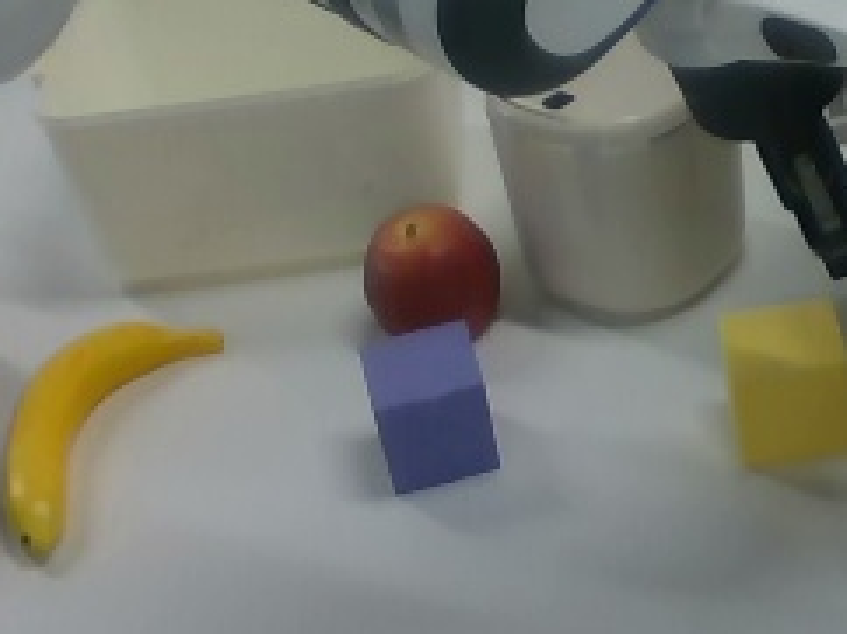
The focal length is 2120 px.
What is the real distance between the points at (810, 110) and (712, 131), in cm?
4.5
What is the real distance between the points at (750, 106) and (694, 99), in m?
0.03
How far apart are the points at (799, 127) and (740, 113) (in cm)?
2.8
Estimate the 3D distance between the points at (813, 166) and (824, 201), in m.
0.02
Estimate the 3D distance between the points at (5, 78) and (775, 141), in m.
0.36
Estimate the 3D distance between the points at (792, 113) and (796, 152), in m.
0.02
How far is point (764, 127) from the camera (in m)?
0.91
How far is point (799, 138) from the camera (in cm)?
92.1
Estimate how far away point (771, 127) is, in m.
0.91
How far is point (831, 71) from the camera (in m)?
0.91
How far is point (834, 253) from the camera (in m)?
1.01
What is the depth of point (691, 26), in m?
0.86
